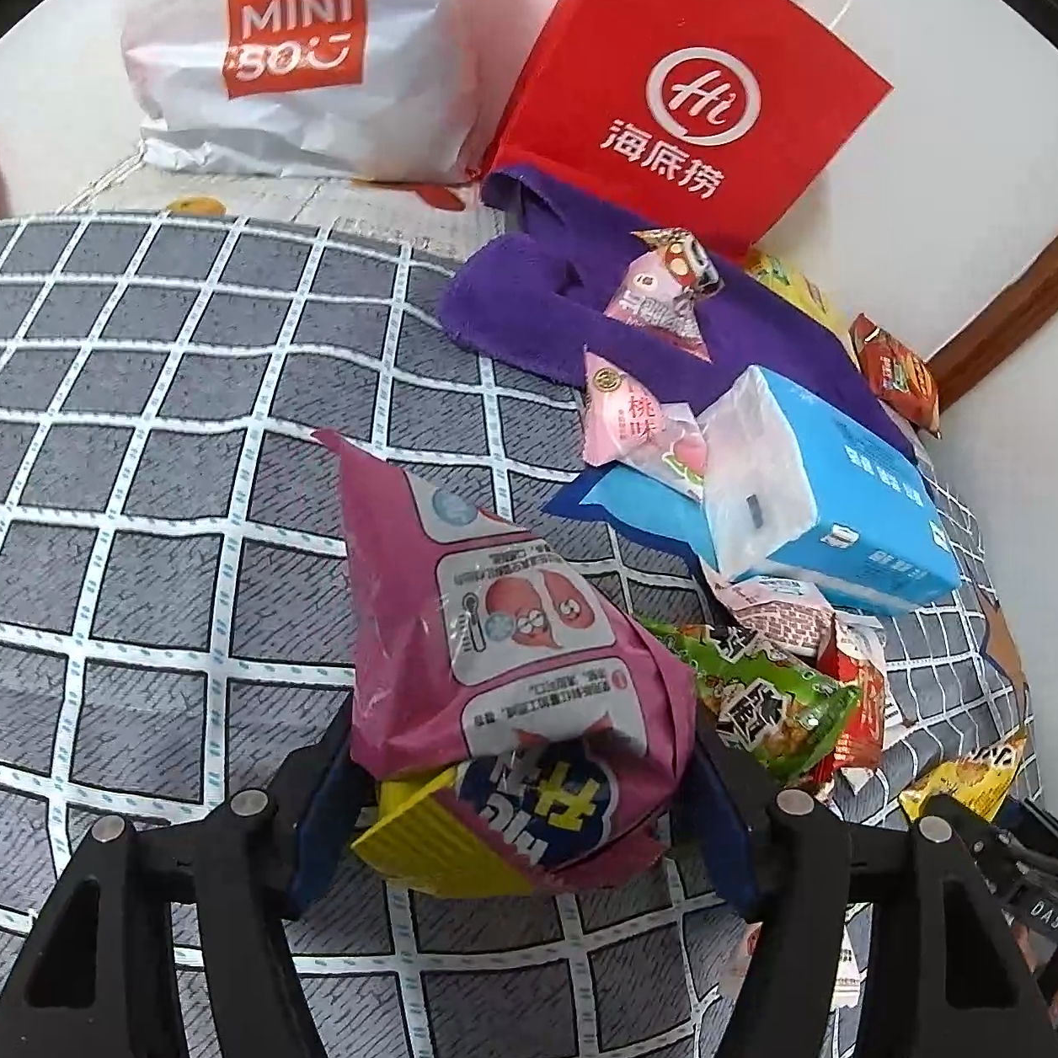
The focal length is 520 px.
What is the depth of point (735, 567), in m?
0.198
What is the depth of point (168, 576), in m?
0.118
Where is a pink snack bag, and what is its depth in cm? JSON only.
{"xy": [489, 649], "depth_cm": 8.3}
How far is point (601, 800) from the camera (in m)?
0.082
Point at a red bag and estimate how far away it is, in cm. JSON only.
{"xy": [654, 139], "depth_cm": 27.0}
